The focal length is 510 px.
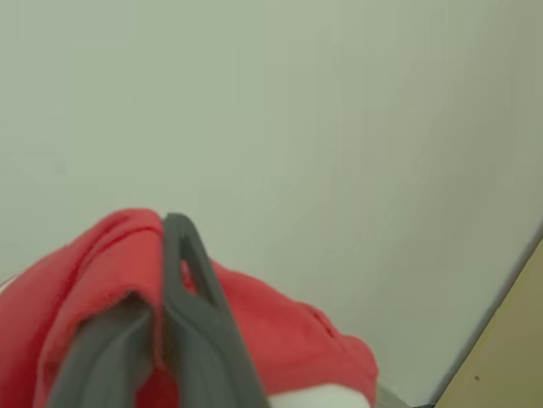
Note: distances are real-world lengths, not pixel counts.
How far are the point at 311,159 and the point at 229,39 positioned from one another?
171 mm

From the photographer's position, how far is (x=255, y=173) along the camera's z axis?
1.864 ft

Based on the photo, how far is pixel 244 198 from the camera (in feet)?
1.891

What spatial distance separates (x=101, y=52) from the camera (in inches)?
16.92

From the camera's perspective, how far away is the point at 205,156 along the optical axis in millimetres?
530

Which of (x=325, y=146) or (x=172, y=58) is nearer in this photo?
(x=172, y=58)

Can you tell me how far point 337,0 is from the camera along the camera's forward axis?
53.1 centimetres

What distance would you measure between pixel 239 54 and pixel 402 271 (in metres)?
0.446

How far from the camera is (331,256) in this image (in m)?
0.691

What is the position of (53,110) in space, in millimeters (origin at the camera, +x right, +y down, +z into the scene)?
(-188, -85, 429)

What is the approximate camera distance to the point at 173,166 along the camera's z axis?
516mm

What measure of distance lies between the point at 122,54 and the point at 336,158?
274mm

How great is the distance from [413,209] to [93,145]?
1.481 feet

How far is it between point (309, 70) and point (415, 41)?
0.145 metres

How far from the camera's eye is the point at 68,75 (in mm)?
423

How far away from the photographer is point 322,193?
626mm

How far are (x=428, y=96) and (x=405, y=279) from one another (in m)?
0.278

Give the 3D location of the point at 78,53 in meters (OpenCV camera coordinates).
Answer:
(-0.160, -0.128, 0.419)

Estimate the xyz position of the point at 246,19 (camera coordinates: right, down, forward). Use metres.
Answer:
(-0.025, -0.164, 0.485)

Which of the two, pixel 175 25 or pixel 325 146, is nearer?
pixel 175 25
